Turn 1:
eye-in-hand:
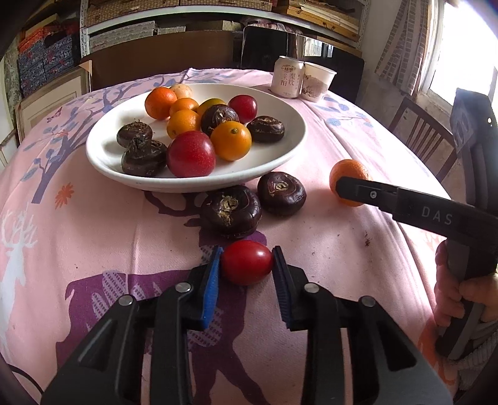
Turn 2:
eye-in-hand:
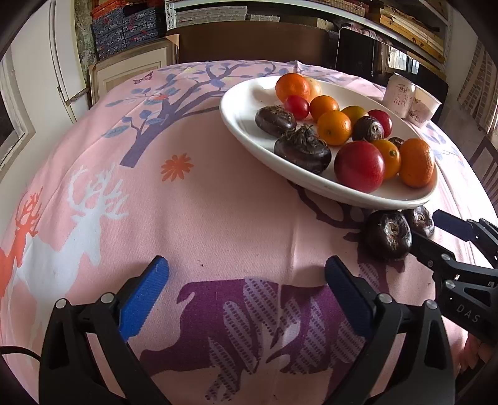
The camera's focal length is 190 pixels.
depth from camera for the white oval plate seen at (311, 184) Looks like 10.8 centimeters.
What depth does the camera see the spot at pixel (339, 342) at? 8.3 centimeters from the camera.
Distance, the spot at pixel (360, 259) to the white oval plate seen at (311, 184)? ~6.7 centimeters
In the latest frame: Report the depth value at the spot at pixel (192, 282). About 10.6 centimeters from the camera.
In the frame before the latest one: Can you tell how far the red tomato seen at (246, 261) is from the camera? I'd estimate 10.4 centimeters.
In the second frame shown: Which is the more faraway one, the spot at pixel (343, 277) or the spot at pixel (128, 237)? The spot at pixel (128, 237) is more distant.
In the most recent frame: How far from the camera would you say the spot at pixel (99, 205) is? 13.6 centimeters, roughly.
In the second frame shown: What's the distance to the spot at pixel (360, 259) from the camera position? The camera is 11.4 centimeters from the spot at pixel (360, 259).
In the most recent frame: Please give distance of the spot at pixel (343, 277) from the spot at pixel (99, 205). Around 19.3 centimeters.
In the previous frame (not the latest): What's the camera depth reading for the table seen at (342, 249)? Somewhere near 14.3 centimeters.
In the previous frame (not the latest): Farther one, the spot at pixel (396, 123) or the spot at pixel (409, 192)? The spot at pixel (396, 123) is further.
